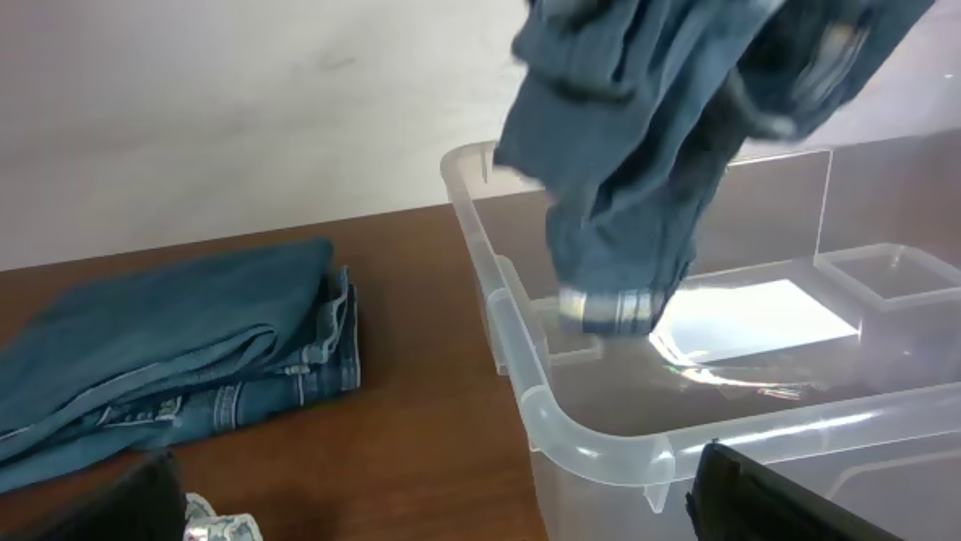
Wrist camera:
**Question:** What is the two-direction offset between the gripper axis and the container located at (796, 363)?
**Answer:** right 229 millimetres and down 120 millimetres

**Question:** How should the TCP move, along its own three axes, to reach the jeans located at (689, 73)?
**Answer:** right 83 millimetres, up 60 millimetres and forward 118 millimetres

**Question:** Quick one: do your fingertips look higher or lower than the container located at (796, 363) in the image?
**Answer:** lower

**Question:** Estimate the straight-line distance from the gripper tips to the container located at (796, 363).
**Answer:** around 335 millimetres

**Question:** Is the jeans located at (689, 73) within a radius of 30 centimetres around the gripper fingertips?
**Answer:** yes

